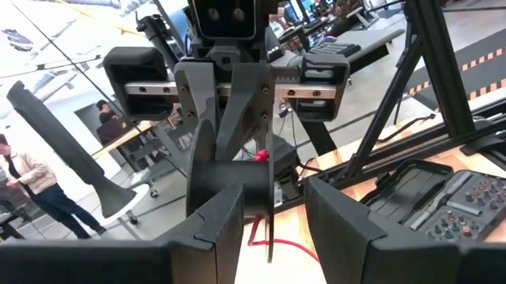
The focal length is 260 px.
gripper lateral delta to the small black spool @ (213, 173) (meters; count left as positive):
0.030
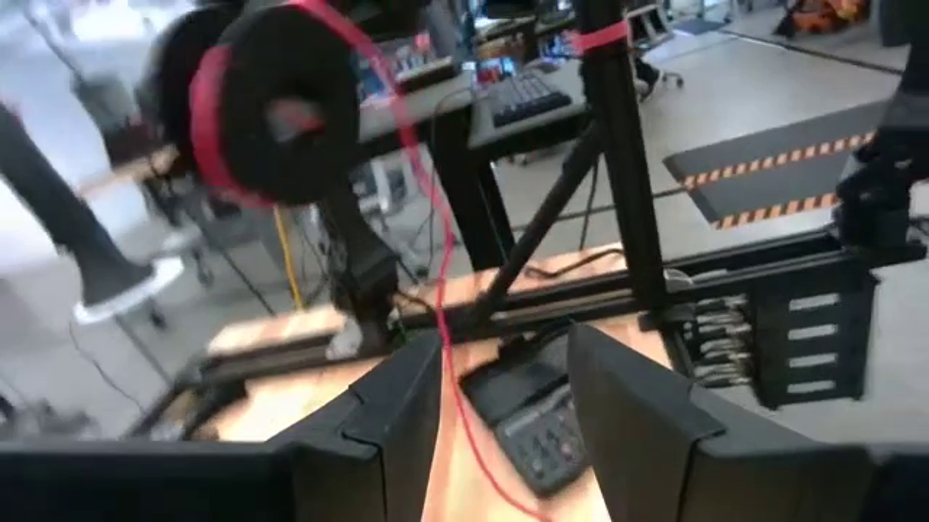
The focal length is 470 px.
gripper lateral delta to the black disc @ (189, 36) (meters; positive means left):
0.159
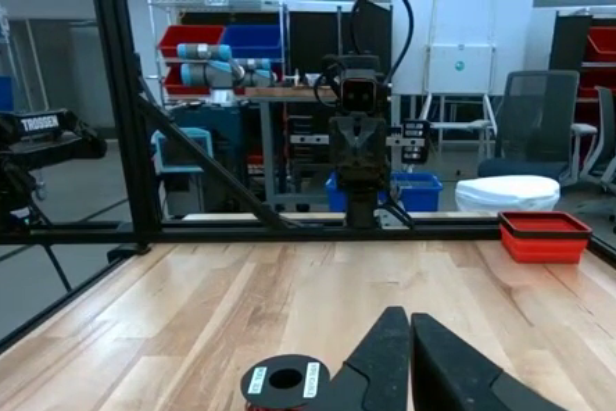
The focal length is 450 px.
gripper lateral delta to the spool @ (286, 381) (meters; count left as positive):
0.074
